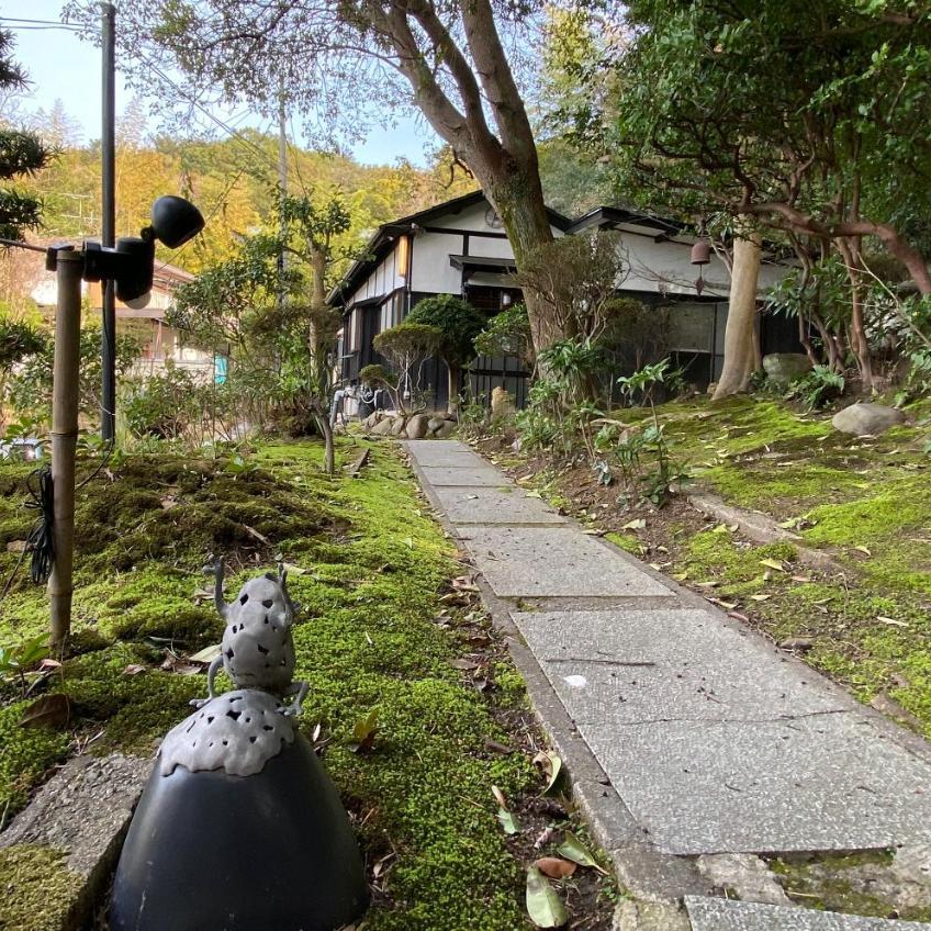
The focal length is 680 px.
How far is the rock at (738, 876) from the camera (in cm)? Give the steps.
Edge pixels: (695, 861), (793, 903)
Physical span ≈ 17.1 cm
Apparent span = √((793 - 695)² + (903 - 861)²) = 107 px
Depth = focal length × physical span / apparent span = 680 × 17.1 / 107 = 108.7 cm
